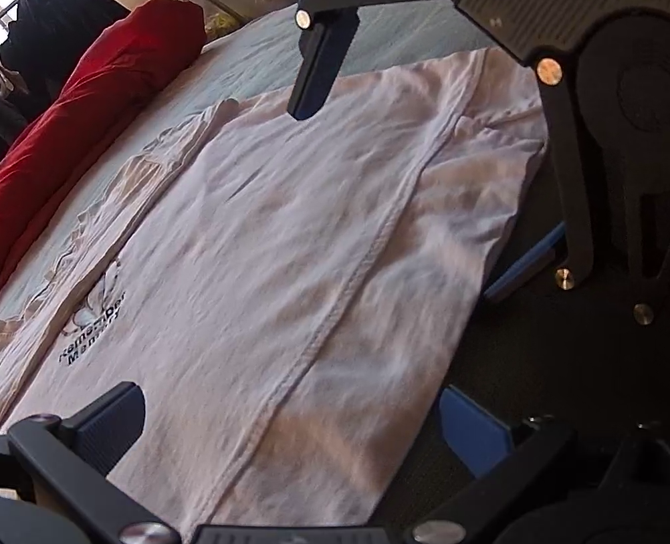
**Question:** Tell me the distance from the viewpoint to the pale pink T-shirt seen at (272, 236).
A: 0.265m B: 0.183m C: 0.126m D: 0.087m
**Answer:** A: 0.265m

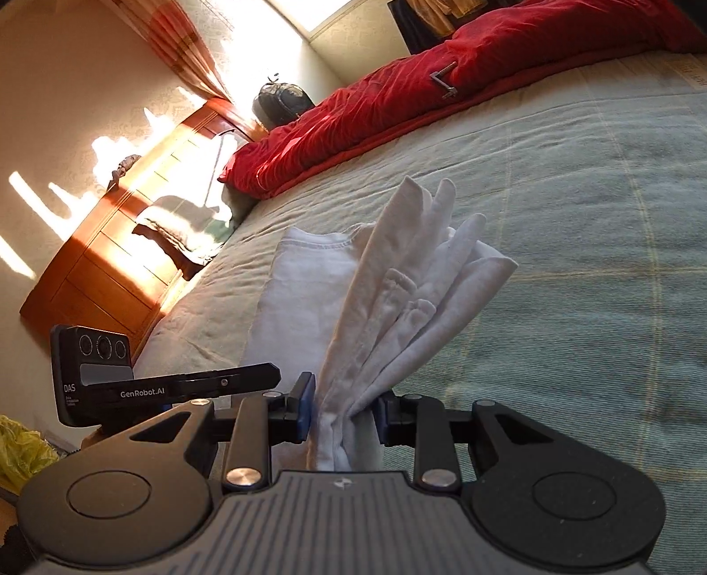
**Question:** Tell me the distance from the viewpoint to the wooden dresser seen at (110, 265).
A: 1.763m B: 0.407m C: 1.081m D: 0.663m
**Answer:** C: 1.081m

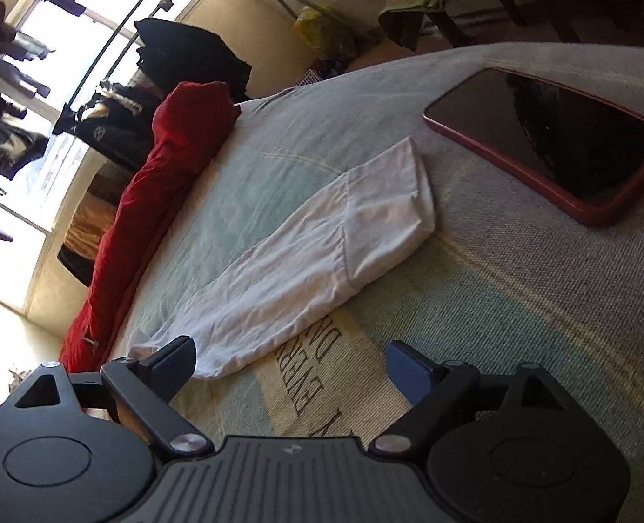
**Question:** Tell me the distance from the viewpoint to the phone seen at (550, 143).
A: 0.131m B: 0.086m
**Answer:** A: 0.131m

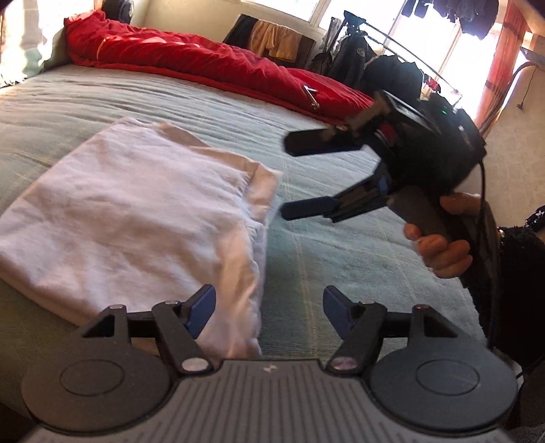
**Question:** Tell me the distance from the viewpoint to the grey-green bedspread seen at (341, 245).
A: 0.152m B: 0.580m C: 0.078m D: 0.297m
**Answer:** D: 0.297m

